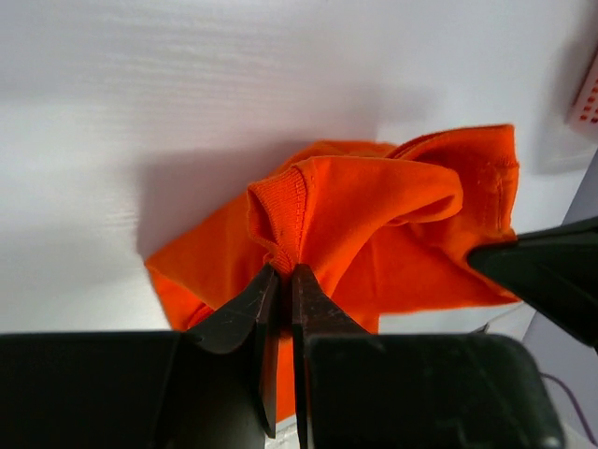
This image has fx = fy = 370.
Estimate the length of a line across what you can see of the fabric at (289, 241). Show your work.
Real size ~ 21.3 cm
Edge pixels: (156, 253), (510, 222)
Apparent size = sqrt((510 - 156)**2 + (253 - 222)**2) = 355 px
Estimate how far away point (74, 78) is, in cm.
17.4
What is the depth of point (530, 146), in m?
0.448
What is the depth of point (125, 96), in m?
0.189
